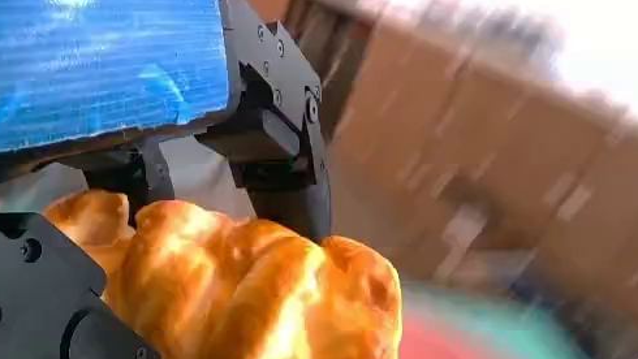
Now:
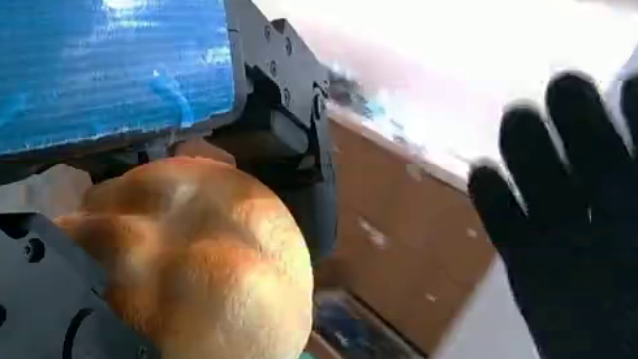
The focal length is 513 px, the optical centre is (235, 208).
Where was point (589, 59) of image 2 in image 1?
out of view
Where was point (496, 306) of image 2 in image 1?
out of view
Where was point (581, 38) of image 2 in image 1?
out of view
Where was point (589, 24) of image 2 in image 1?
out of view
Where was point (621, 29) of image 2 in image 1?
out of view
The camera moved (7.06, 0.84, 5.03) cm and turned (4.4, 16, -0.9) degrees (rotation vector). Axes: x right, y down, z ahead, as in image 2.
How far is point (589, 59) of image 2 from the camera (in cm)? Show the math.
Match in image 1: out of view, so can't triangulate
Depth by eye: about 153.9 cm
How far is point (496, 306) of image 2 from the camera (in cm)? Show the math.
Match in image 1: out of view, so can't triangulate
Depth by eye: about 83.9 cm
